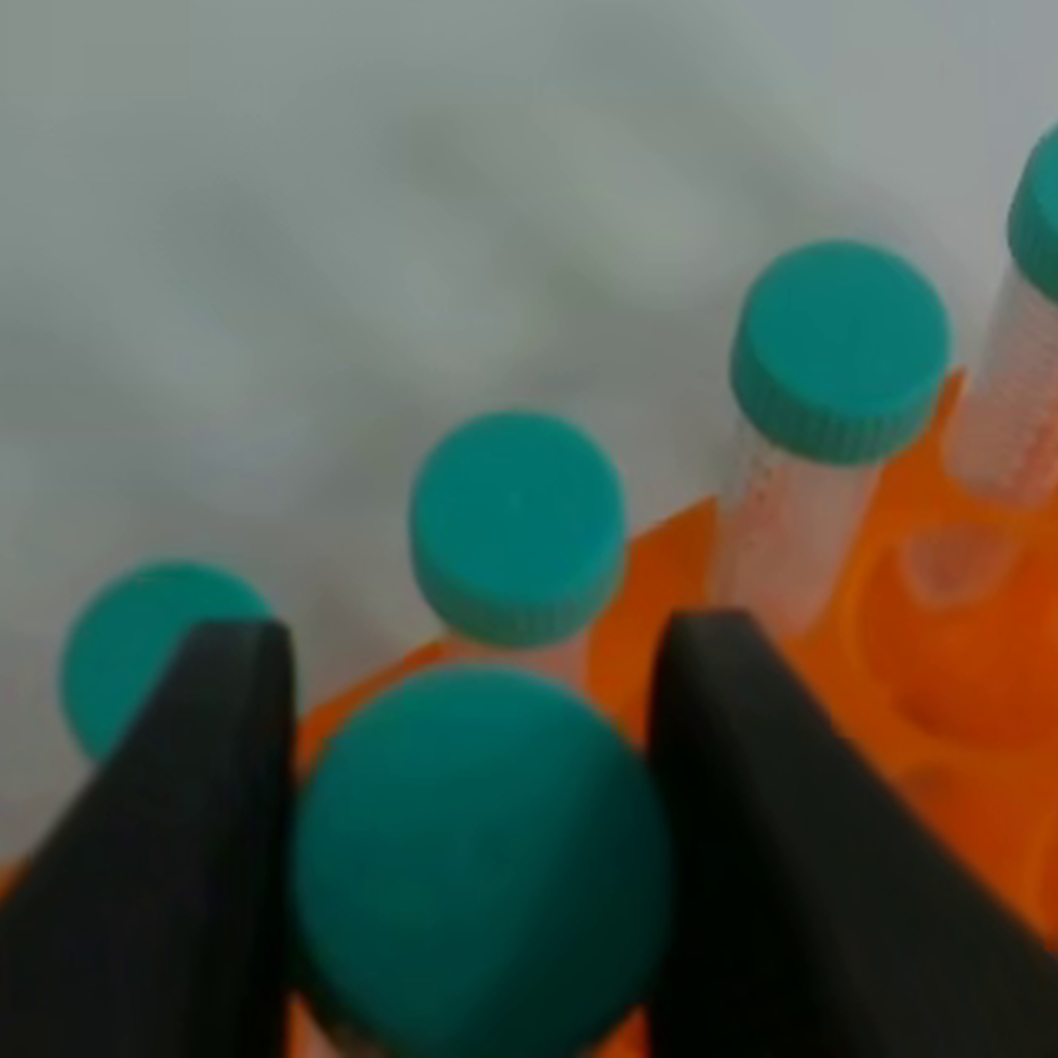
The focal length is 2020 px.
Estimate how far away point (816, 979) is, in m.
0.08
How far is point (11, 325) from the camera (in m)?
0.34
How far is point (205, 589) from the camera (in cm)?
19.3
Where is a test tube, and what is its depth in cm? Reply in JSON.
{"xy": [518, 508], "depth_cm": 19.1}
